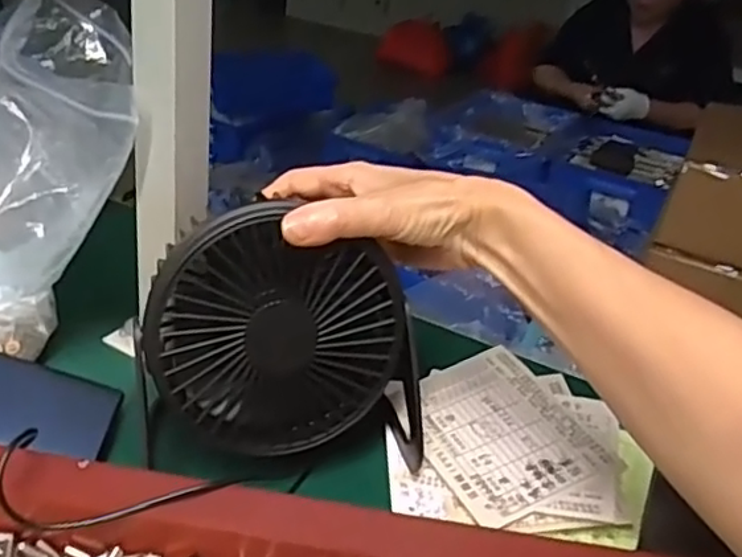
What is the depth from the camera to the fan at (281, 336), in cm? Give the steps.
Edge pixels: (140, 338), (412, 338)
Real size across the view ≈ 13.9 cm
Size in pixels = 412 - 140 = 272 px
Focal length ≈ 740 px
Distance from the camera = focal length * real size / size in pixels = 740 * 13.9 / 272 = 37.8 cm
